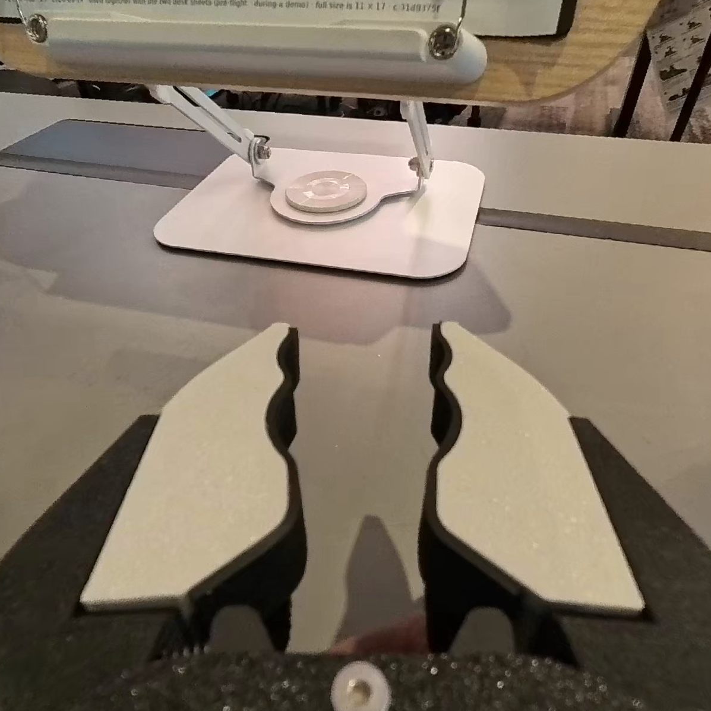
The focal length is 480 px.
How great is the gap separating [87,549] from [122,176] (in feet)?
1.44

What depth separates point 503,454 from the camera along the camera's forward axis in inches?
3.27

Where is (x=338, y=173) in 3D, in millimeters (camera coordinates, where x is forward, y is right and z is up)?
(383, -12, 144)

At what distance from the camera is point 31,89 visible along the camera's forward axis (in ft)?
4.26

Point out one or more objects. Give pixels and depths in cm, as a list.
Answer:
- wood-edged board [617,40]: 18.5 cm
- grey worktop [629,348]: 24.6 cm

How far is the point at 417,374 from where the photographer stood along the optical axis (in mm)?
242

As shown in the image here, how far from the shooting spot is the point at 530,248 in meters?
0.32

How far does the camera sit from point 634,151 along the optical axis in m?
0.41

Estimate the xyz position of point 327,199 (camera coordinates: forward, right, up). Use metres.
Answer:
(0.353, -0.019, 0.113)

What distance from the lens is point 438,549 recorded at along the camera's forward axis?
0.229 ft

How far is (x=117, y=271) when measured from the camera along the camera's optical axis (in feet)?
1.07

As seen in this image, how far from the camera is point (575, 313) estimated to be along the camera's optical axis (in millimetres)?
267
